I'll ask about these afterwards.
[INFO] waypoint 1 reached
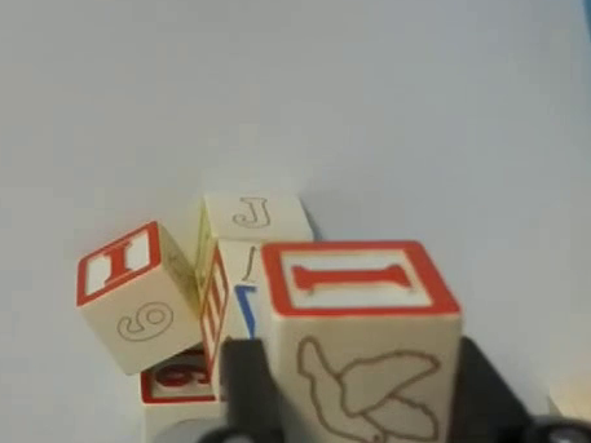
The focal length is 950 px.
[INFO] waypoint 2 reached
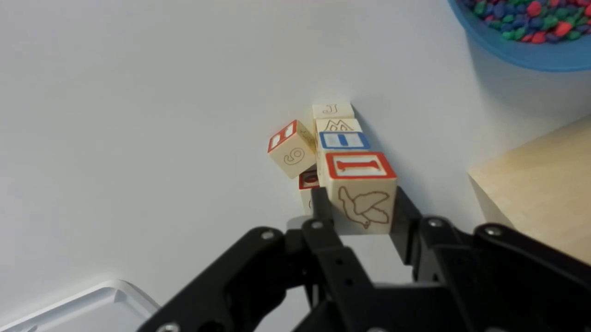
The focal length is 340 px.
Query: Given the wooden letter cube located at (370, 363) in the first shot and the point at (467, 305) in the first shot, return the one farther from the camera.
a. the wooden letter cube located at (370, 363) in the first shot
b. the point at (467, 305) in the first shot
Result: b
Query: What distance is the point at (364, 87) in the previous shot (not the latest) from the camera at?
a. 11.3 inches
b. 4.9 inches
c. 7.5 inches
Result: a
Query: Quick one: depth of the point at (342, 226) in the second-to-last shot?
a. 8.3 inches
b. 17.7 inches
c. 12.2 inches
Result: c
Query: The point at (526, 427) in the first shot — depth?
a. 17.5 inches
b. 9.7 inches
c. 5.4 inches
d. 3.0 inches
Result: c
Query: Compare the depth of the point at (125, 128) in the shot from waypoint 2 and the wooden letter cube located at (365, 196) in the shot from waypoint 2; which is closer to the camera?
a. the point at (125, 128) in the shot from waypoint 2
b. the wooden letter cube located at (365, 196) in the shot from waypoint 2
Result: b
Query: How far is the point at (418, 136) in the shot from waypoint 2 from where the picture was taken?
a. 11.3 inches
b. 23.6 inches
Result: a
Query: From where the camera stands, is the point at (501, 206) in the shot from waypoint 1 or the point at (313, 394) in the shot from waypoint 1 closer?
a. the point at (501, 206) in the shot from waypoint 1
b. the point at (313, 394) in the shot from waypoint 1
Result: b
